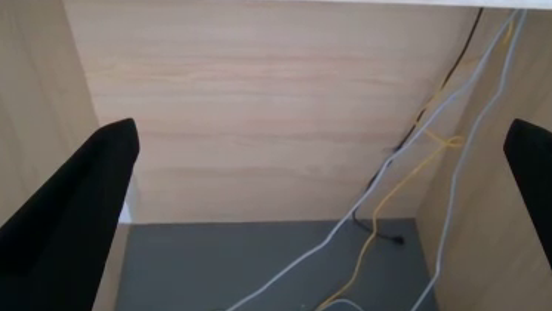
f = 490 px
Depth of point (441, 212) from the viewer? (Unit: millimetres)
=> 1083 mm
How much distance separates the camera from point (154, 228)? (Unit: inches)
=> 46.9 in
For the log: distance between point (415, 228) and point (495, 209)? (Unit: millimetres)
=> 354 mm
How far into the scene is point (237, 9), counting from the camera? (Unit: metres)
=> 0.795 m
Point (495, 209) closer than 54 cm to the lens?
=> no
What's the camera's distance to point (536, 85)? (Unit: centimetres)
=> 75.4 cm
